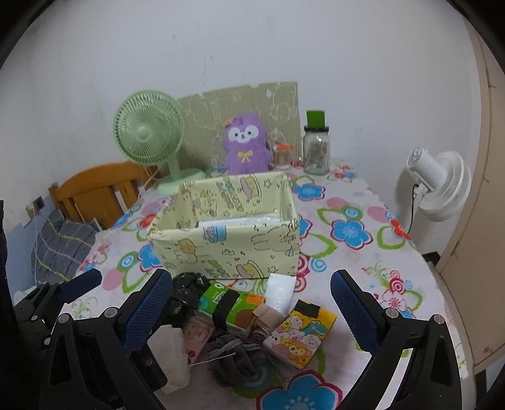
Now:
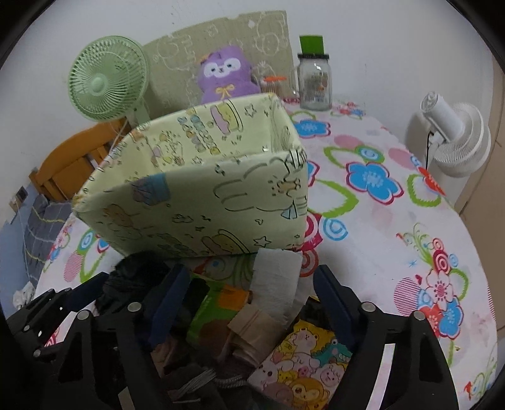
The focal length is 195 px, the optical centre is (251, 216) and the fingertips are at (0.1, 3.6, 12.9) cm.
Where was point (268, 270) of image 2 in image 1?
[276, 286]
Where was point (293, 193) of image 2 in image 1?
[291, 242]
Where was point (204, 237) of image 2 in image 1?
[238, 265]
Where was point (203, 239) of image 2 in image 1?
[237, 266]
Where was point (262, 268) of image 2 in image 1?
[272, 284]
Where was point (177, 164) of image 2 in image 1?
[210, 215]
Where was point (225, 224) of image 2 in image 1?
[253, 257]
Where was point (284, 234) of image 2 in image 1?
[285, 265]
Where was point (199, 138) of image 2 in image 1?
[230, 199]
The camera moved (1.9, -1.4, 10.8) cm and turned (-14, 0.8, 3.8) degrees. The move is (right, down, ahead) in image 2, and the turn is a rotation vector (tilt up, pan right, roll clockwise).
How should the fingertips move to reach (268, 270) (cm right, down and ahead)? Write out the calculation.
In image 1: (276, 286)
Lens distortion: too large to triangulate
Estimated depth: about 14.1 cm
Right of the camera: about 1.3 cm
Down from the camera: about 4.1 cm
From the fingertips = (right, down, depth) - fingertips = (1.3, 4.1, 14.1) - (0.1, 3.6, 12.9) = (1.2, 0.5, 1.2) cm
Between the fingers? maybe
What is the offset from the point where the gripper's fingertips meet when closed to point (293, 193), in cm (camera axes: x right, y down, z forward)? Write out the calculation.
In image 1: (291, 242)
Lens distortion: small
Without the rotation = (291, 242) rotated by (14, -0.8, -3.8) degrees = (288, 192)
Shift in x = 288 - 293 = -5 px, too small to triangulate
Estimated depth: about 11.6 cm
Right of the camera = (x - centre x) * depth / focal length = (293 - 251) * 11.6 / 195 = 2.5 cm
Down from the camera = (y - centre y) * depth / focal length = (193 - 216) * 11.6 / 195 = -1.4 cm
From the fingertips = (right, down, depth) - fingertips = (2.5, -1.4, 11.6) - (0.1, 3.6, 12.9) = (2.4, -5.0, -1.3) cm
Between the fingers? no
